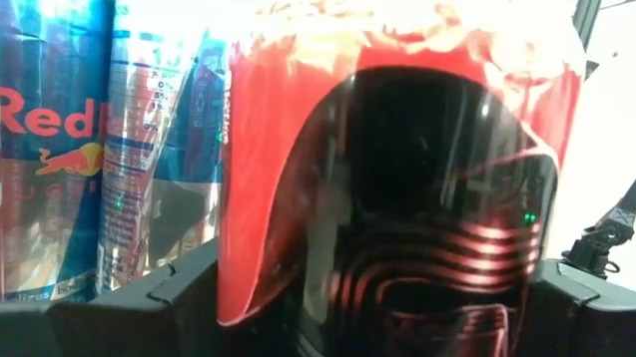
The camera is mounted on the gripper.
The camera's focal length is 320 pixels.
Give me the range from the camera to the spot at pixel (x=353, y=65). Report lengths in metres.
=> 0.06 metres
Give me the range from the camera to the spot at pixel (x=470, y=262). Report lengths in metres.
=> 0.06 metres
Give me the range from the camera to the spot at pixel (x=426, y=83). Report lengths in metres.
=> 0.06 metres
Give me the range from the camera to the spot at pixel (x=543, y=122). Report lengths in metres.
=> 0.06 metres
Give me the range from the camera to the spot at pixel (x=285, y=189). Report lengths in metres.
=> 0.06 metres
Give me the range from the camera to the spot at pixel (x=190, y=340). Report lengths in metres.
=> 0.06 metres
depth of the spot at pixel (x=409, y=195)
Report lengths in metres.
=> 0.06 metres
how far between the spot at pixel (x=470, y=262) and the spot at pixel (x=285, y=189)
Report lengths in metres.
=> 0.04 metres
